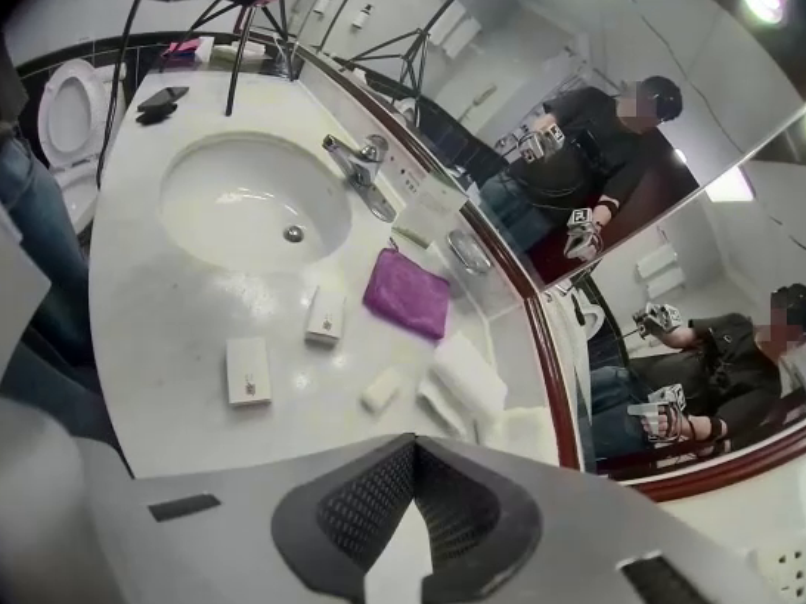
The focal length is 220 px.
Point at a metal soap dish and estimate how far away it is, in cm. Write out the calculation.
Position in the image: (462, 251)
Opposite edges: (451, 230), (486, 272)
Apparent size = √((486 − 451)² + (272 − 230)²) = 55 px
Physical size ≈ 10.9 cm
Distance from the camera = focal length × physical size / apparent size = 220 × 10.9 / 55 = 43.6 cm
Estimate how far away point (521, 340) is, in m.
0.407
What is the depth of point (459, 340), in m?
0.343
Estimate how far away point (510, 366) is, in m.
0.411
